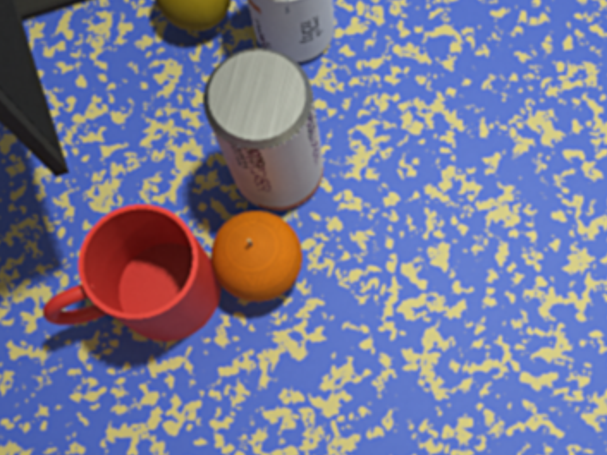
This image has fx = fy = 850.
> the depth at the mug located at (141,275) in centimeters? Leave out the unit.
61.5
> Find the depth of the spot at pixel (59,308). [centimeters] Leave out the unit.
54.7
> How much further from the camera does the spot at pixel (155,26) appear to be than the can located at (265,127) in centimeters? Leave out the unit.
16.6
